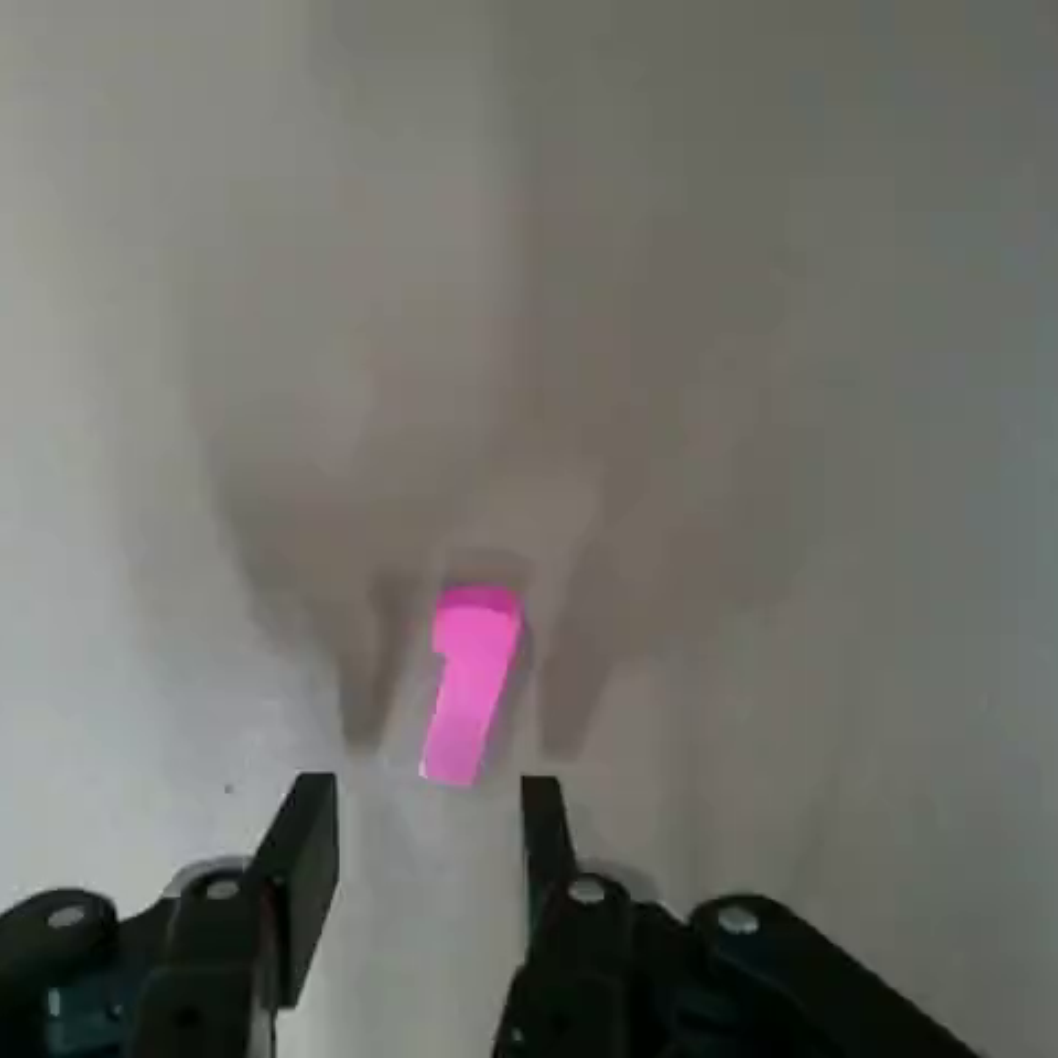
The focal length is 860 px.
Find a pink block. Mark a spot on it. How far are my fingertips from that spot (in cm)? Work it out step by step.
Where the fingertips would meet: at (430, 818), depth ≈ 15.6 cm
Pink block: at (479, 618), depth ≈ 15.6 cm
Forward = object depth - fingertip depth = 15.6 - 15.6 = 0.0 cm
Right of the fingertips ≈ 0.9 cm
Down from the fingertips ≈ -3.7 cm
Straight-line distance = √(forward² + right² + down²) = √(0.0² + 0.9² + (-3.7)²) = 3.8 cm
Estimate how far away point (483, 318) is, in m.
0.150
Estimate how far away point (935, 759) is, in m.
0.170
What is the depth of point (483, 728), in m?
0.162
